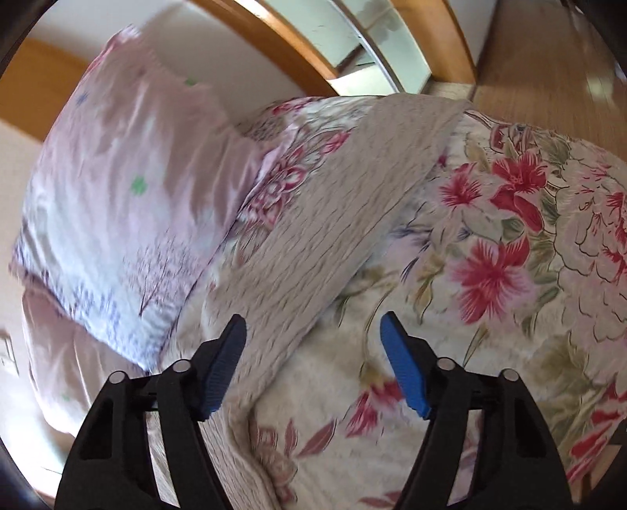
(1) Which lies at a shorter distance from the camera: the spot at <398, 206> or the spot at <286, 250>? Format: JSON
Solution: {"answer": "spot at <398, 206>"}
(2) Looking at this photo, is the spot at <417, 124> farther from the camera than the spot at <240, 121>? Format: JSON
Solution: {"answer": false}
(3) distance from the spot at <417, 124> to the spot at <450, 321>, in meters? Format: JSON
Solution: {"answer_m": 0.151}
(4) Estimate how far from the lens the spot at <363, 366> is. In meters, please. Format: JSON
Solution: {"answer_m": 0.131}
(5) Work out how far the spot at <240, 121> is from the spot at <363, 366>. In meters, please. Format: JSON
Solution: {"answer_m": 0.441}
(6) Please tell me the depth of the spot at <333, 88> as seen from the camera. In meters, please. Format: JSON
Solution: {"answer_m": 0.475}
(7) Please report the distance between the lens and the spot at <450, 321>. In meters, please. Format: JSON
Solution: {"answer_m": 0.110}
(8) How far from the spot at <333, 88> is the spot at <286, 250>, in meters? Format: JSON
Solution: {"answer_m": 0.473}
